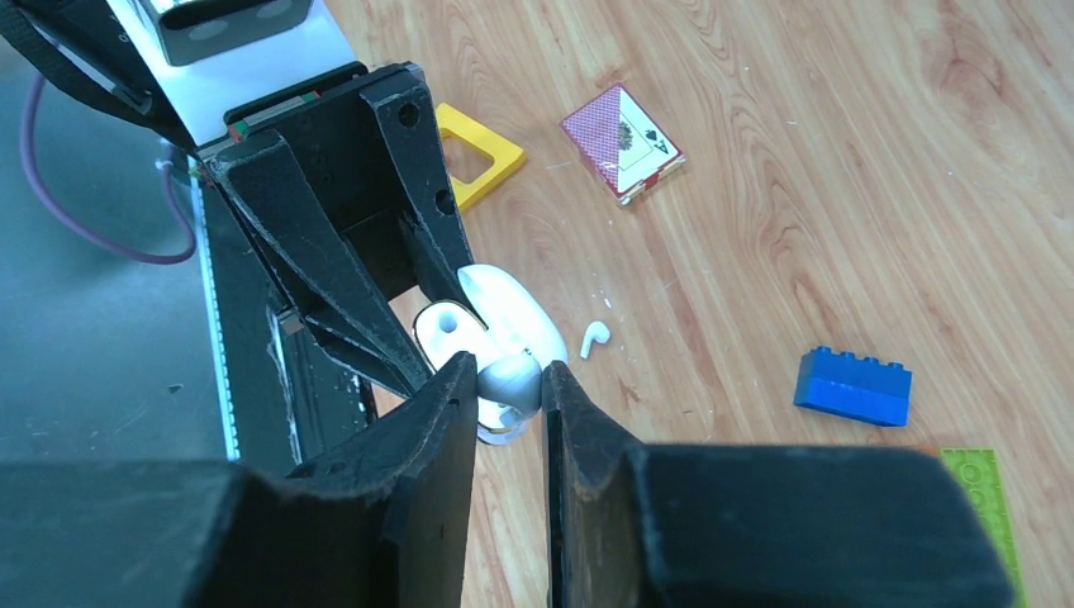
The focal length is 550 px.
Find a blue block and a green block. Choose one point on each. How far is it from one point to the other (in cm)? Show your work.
Blue block: at (851, 386), depth ≈ 37.4 cm
Green block: at (972, 462), depth ≈ 35.3 cm
Difference across the image ≈ 8.2 cm
Depth difference = 37.4 - 35.3 = 2.1 cm
Distance = sqrt(difference across the image^2 + depth difference^2) = sqrt(8.2^2 + 2.1^2) = 8.5 cm
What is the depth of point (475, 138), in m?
0.485
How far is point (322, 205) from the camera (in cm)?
18.7
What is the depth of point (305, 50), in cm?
17.3
